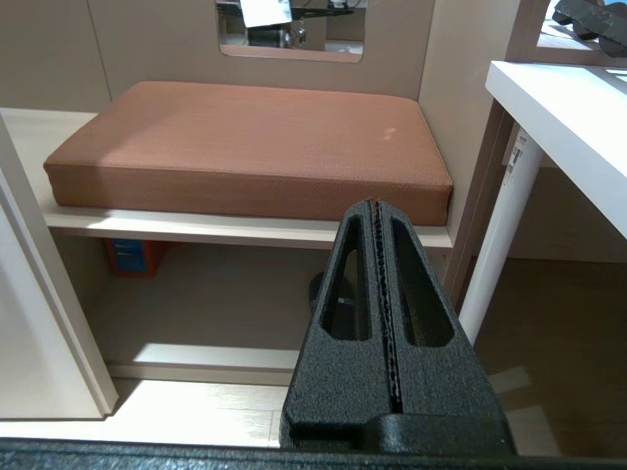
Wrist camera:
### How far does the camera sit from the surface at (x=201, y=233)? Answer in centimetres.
roughly 69.5 cm

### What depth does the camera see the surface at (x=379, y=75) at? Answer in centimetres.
roughly 101.3 cm

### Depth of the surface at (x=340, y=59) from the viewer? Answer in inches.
roughly 39.4 in

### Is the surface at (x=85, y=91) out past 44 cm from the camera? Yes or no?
yes

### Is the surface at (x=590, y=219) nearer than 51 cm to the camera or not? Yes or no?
no

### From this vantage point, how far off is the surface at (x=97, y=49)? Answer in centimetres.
roughly 100.4 cm

